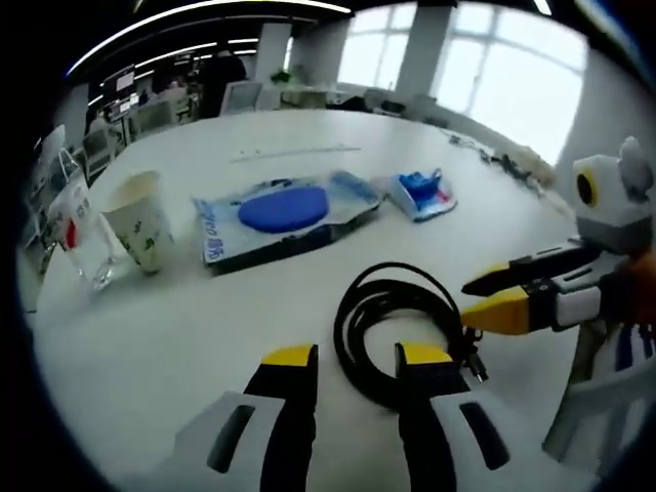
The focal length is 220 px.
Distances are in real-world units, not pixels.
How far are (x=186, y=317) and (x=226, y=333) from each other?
0.133 feet

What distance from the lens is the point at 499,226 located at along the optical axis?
0.337 meters

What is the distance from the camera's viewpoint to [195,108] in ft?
5.104

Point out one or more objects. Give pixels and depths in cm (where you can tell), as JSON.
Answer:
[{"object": "paper cup", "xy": [135, 218]}, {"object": "blue disc", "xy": [282, 210], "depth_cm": 22.6}, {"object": "clear plastic cup", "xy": [80, 231]}, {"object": "small blue pouch", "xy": [422, 195], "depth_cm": 32.1}, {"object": "white table", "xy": [185, 328], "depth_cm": 12.5}]

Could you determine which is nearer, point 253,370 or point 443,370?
point 443,370

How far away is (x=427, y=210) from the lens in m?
0.302

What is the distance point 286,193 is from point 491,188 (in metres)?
0.551

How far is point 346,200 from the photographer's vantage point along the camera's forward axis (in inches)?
10.44

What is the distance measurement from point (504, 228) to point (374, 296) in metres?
0.330

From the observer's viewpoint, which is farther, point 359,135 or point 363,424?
point 359,135

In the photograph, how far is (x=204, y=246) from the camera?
0.539ft

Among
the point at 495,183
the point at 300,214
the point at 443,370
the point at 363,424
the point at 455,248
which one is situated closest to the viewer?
the point at 443,370

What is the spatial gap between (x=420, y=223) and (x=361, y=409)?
234mm

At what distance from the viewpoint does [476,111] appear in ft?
5.734

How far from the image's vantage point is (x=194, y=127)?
53.3 cm

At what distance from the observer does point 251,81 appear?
4.325ft

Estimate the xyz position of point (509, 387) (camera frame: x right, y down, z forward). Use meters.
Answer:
(0.145, 0.122, 0.128)

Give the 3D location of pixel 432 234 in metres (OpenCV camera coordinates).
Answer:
(0.107, -0.024, 0.269)
